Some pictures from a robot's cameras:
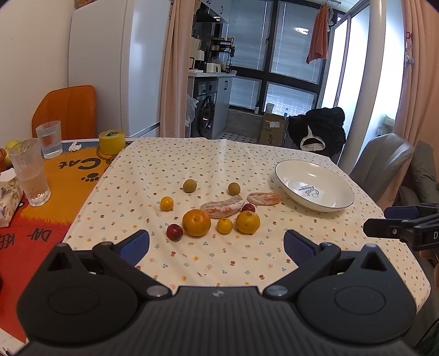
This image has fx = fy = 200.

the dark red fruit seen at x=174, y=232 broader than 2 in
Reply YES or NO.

NO

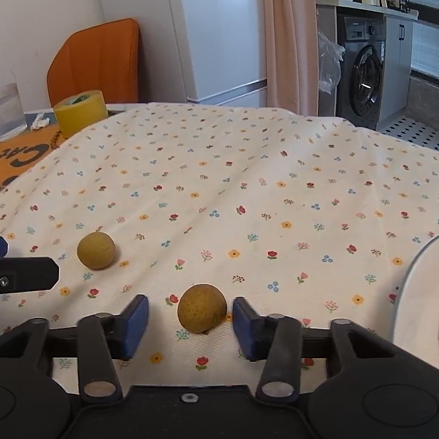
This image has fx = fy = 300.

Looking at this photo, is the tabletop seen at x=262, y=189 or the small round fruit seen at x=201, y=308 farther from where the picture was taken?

The tabletop

